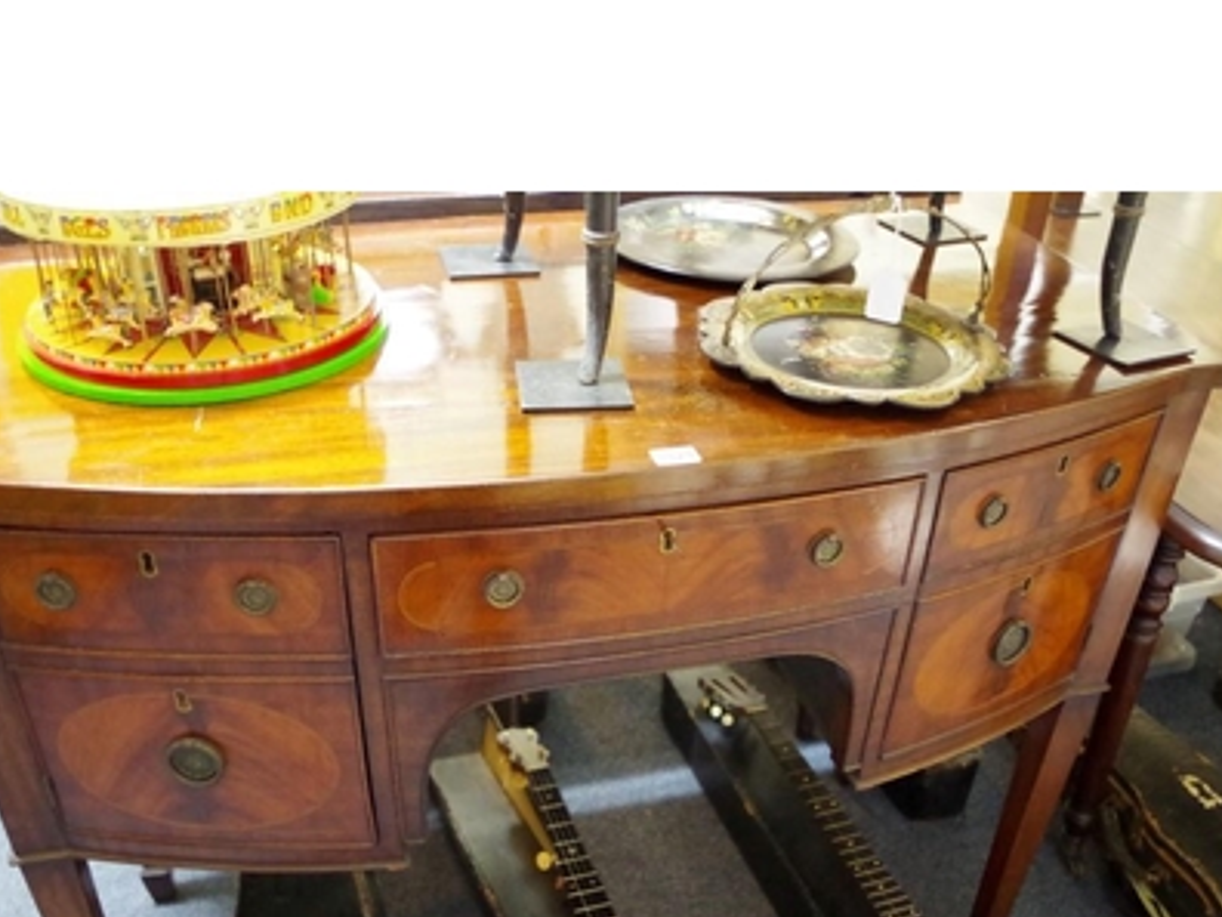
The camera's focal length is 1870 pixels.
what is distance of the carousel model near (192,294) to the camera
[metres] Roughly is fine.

1.8

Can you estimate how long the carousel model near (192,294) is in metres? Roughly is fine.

0.3

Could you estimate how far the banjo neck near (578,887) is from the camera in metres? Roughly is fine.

2.4

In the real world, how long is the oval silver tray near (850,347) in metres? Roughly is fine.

0.3

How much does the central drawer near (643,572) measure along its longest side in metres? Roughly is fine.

0.5

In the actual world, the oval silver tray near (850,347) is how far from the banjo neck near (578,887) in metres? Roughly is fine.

0.8

